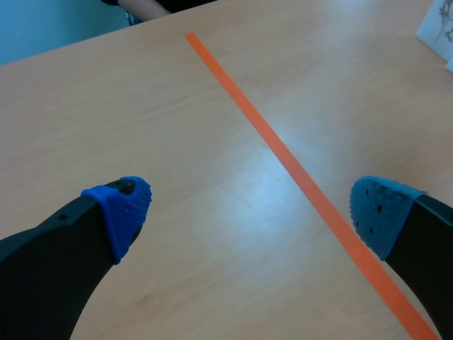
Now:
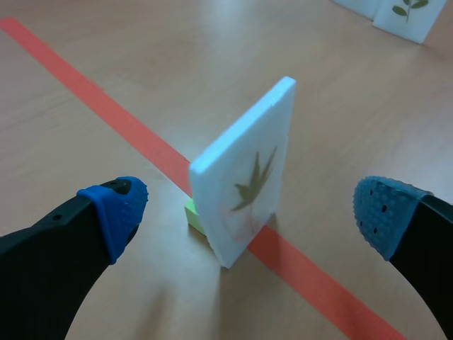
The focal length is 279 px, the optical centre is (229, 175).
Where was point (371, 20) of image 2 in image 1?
[446, 62]
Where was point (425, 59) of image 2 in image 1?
out of view
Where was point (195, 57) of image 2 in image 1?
[301, 76]
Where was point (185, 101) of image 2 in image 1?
[288, 104]
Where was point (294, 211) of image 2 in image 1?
[330, 177]
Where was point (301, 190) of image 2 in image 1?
[338, 168]
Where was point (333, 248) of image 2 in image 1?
[344, 199]
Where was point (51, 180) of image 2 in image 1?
[213, 133]
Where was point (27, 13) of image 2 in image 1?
[205, 29]
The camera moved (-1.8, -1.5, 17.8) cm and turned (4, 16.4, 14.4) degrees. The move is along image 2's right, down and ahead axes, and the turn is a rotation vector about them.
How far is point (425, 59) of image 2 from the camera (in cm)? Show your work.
Same point in image 1: out of view, so can't triangulate
Estimated depth ~ 28.9 cm
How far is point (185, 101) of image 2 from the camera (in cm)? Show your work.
Same point in image 1: (288, 104)
Lens distortion: small
Corrected for the turn = (288, 104) rotated by (-4, -16.4, -14.4) degrees = (191, 123)
Disparity in y = 123 - 101 = 22 px
Pixels from centre = 123 - 175 = -52 px
Depth = (focal length * move down - pixels from centre * move ahead) / disparity = (279 * (-1.5) - (-52) * 17.8) / 22 = (-418.5 - (-925.6)) / 22 = 507.1 / 22 = 23.1 cm
